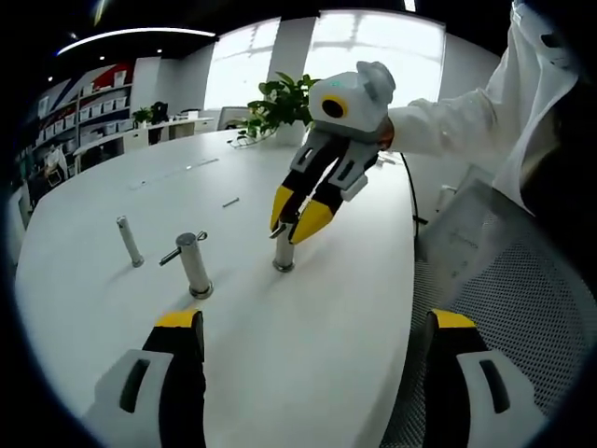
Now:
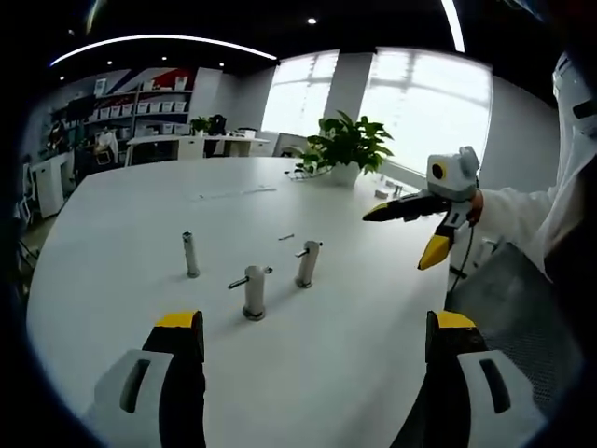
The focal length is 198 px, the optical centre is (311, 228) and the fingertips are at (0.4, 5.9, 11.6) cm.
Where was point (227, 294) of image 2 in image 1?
[171, 276]
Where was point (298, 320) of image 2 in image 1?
[251, 289]
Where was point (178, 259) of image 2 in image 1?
[122, 250]
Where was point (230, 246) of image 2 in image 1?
[173, 224]
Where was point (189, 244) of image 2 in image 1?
[124, 229]
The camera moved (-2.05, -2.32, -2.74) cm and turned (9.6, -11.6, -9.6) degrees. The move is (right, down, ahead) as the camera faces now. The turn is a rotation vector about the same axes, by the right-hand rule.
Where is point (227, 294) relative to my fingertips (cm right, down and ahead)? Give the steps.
In image 1: (171, 276)
Lens distortion: too large to triangulate
Estimated depth ≈ 22.3 cm
Right of the camera ≈ -10.6 cm
Down from the camera ≈ 8.3 cm
Offset = (right, down, depth) - fingertips = (-10.6, 8.3, 22.3) - (0.4, 5.9, 11.6) = (-11.0, 2.4, 10.7) cm
Would the fingertips close on that exact spot? no
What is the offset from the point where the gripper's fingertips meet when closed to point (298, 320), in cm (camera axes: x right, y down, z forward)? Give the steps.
In image 1: (251, 289)
Lens distortion: too large to triangulate
Estimated depth ≈ 21.6 cm
Right of the camera ≈ -1.6 cm
Down from the camera ≈ 10.9 cm
Offset = (right, down, depth) - fingertips = (-1.6, 10.9, 21.6) - (0.4, 5.9, 11.6) = (-2.0, 5.0, 10.0) cm
Would the fingertips close on that exact spot? no
